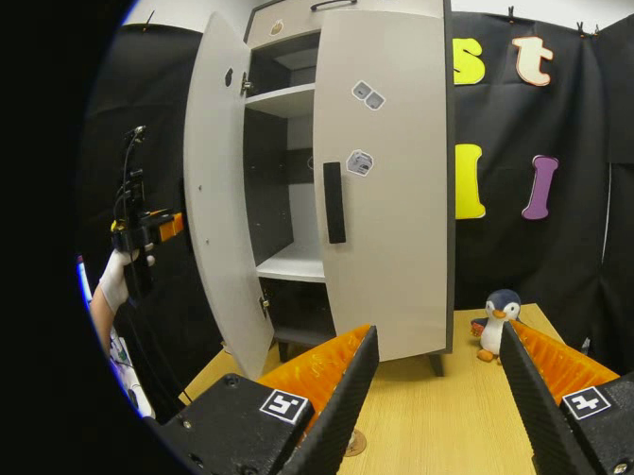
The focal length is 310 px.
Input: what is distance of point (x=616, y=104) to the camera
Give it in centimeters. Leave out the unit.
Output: 71.4
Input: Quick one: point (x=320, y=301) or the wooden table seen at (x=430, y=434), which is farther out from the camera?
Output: point (x=320, y=301)
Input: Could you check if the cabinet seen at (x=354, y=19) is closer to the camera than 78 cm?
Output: yes
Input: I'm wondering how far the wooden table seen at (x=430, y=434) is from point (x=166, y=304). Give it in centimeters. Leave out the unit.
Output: 105.5
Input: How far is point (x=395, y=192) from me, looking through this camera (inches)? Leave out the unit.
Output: 21.1
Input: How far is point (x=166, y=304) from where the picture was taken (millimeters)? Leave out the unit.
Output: 1123
